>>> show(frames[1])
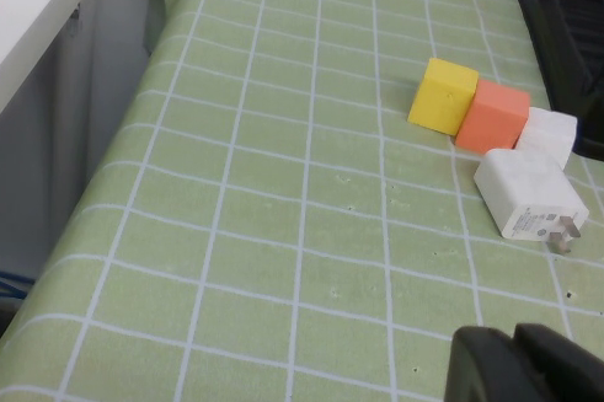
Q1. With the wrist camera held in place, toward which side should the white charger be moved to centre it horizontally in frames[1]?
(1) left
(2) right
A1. 1

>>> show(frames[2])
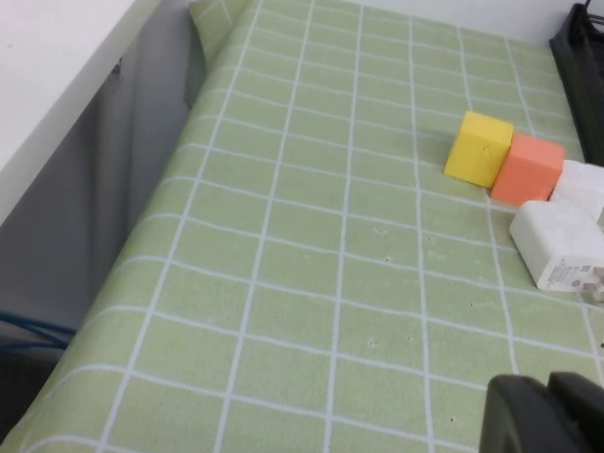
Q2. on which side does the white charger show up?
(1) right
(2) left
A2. 1

